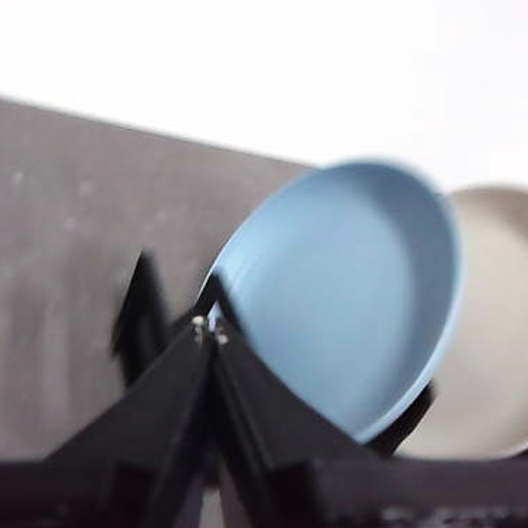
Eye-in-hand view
Prompt: My fingers vs the blue plate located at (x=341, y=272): how far apart, left to right? Give it in centimeters.
Response: right: 8.9

Prompt: How much farther forward along the tool axis is the blue plate than the fingertips? Give it in centimeters. Just the number.
Response: 27.3

